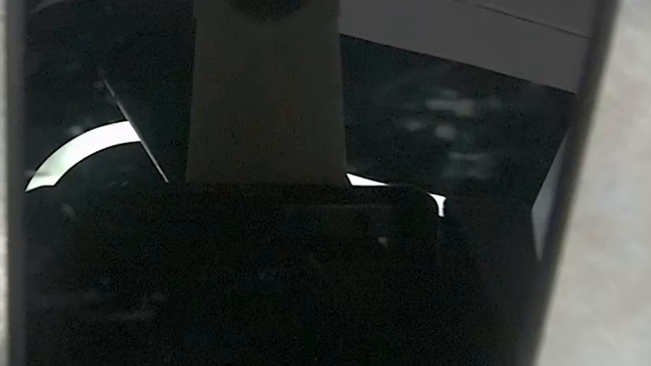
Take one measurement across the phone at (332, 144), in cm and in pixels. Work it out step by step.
Real size ≈ 8.5 cm
Opposite edges: (8, 142), (582, 146)
Size in the image = sqrt((582 - 8)^2 + (146 - 142)^2) = 574 px
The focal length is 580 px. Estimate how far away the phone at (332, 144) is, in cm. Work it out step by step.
Depth = focal length * real size / size in the image = 580 * 8.5 / 574 = 8.6 cm
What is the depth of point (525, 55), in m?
0.083
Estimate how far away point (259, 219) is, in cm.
8.6
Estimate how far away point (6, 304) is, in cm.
9.2
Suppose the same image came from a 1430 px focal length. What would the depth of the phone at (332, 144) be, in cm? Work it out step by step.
Depth = focal length * real size / size in the image = 1430 * 8.5 / 574 = 21.2 cm
